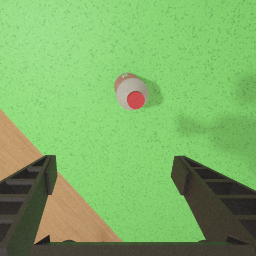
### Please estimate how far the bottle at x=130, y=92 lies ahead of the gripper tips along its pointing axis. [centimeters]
25.9

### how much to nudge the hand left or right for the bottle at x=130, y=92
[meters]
0.049 right

